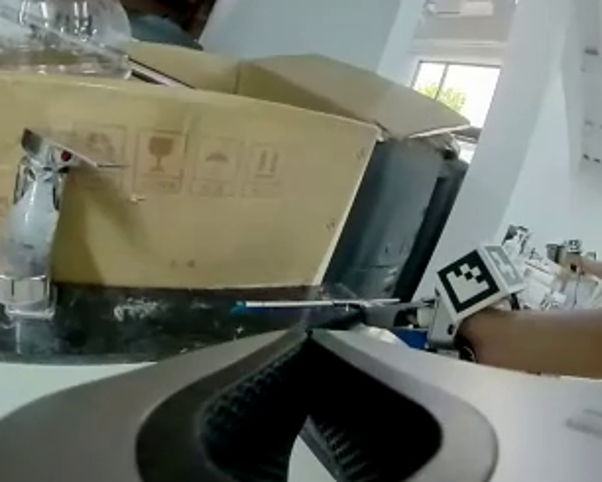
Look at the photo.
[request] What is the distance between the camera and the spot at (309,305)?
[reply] 468mm
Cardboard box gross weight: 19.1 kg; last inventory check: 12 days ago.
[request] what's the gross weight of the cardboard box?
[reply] 19.1 kg
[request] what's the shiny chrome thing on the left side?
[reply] It's a faucet.
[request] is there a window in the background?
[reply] Yes, there's a window at the upper right.
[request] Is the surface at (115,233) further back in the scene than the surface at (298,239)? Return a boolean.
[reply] false
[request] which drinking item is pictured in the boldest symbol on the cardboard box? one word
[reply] Glass
